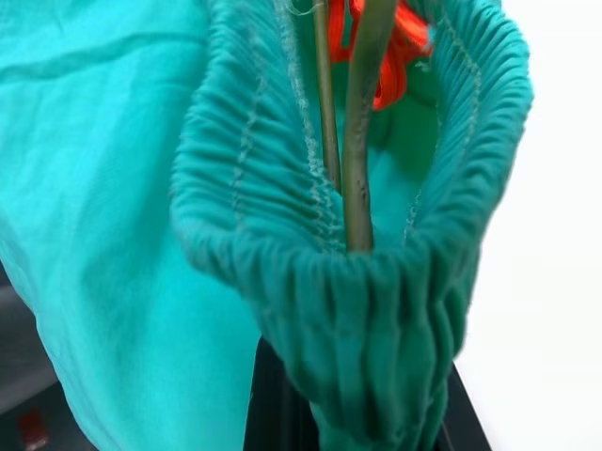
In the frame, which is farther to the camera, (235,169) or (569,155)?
(569,155)

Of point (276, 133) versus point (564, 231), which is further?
point (564, 231)

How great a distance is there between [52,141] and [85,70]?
0.03m

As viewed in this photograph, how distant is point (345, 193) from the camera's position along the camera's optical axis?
0.09m

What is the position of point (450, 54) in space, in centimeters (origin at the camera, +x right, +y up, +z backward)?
(3.5, 4.0, -8.5)

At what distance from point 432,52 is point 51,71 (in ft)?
0.42

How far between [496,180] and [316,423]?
0.05 metres

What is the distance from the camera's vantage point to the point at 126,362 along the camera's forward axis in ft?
0.36

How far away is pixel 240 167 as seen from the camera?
0.07 meters

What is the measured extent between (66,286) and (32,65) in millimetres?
82

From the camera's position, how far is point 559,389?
0.594ft

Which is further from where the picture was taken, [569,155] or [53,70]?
[569,155]

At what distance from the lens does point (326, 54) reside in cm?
10.8

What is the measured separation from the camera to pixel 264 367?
6.5cm

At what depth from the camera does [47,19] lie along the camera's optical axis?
0.14 meters

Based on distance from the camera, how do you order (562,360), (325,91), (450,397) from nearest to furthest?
(450,397), (325,91), (562,360)

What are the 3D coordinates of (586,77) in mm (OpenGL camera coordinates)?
(166, 86, -212)

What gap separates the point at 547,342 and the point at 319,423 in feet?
0.58

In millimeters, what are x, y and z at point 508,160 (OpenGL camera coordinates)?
(37, 11, -64)

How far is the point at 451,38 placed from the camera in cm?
8.5

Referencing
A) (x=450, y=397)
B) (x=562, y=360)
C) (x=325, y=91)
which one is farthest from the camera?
(x=562, y=360)

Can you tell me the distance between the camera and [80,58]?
12.9 centimetres
